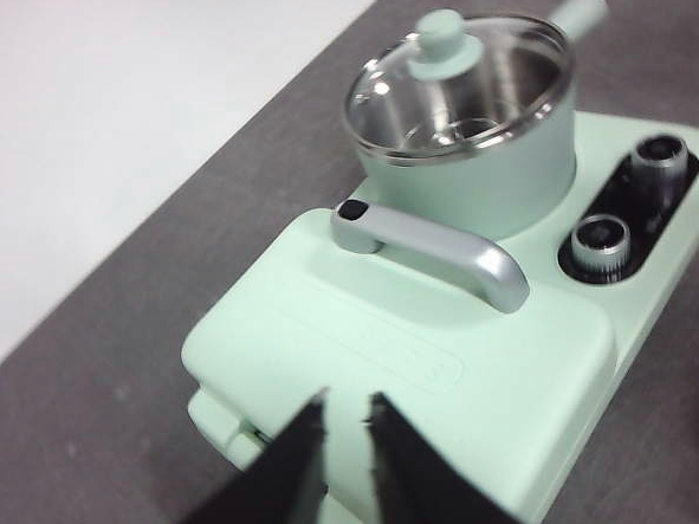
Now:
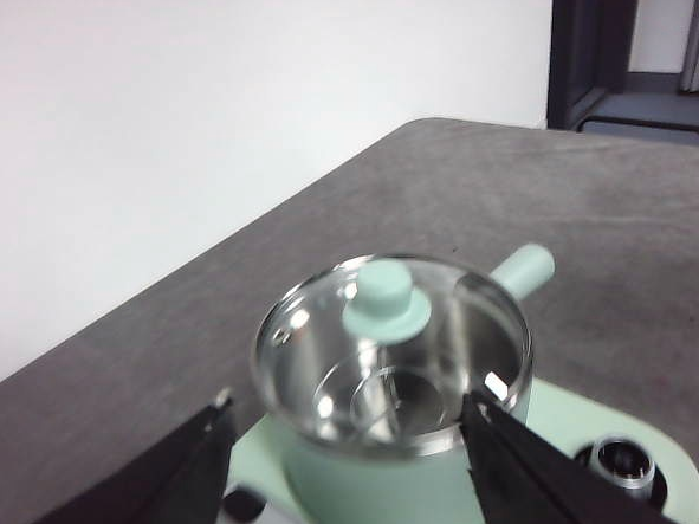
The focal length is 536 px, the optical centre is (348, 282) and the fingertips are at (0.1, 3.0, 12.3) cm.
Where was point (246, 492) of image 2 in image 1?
[355, 201]
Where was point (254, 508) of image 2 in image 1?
[362, 207]
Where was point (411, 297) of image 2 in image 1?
[464, 38]
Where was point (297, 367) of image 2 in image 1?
[383, 127]
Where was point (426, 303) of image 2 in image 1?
[478, 43]
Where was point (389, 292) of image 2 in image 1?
[445, 33]
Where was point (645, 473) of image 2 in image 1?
[676, 154]
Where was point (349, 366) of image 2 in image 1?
[426, 127]
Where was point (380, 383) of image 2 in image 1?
[451, 134]
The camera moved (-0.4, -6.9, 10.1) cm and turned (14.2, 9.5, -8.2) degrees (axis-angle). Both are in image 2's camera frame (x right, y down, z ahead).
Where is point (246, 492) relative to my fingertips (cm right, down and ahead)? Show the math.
Match in image 1: (355, 201)
Lens distortion: small
Without the rotation = (355, 201) rotated by (-14.2, -9.5, 8.2) degrees = (268, 330)
Disparity in y = 330 − 492 = -162 px
Pixels from centre = 330 − 282 = 48 px
Depth = (focal length × move down − pixels from centre × move ahead) ÷ disparity = (536 × (-6.9) − 48 × 10.1) ÷ (-162) = (-3698.4 − 484.8) ÷ (-162) = -4183.2 ÷ (-162) = 25.8 cm
Right of the camera = (x − centre x) × depth ÷ focal length = (246 − 348) × 25.8 ÷ 536 = -4.9 cm
Down from the camera = (y − centre y) × depth ÷ focal length = (492 − 282) × 25.8 ÷ 536 = 10.1 cm
Offset = (right, down, depth) − fingertips = (-4.9, 10.1, 25.8) − (0.1, 3.0, 12.3) = (-5.0, 7.1, 13.5) cm
Between the fingers? no
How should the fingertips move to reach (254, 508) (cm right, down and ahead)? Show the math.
Match in image 1: (362, 207)
Lens distortion: small
Without the rotation = (362, 207) rotated by (-14.2, -9.5, 8.2) degrees = (274, 337)
Disparity in y = 337 − 508 = -171 px
Pixels from centre = 337 − 282 = 55 px
Depth = (focal length × move down − pixels from centre × move ahead) ÷ disparity = (536 × (-6.9) − 55 × 10.1) ÷ (-171) = (-3698.4 − 555.5) ÷ (-171) = -4253.9 ÷ (-171) = 24.9 cm
Right of the camera = (x − centre x) × depth ÷ focal length = (254 − 348) × 24.9 ÷ 536 = -4.4 cm
Down from the camera = (y − centre y) × depth ÷ focal length = (508 − 282) × 24.9 ÷ 536 = 10.5 cm
Offset = (right, down, depth) − fingertips = (-4.4, 10.5, 24.9) − (0.1, 3.0, 12.3) = (-4.5, 7.5, 12.6) cm
Between the fingers? no
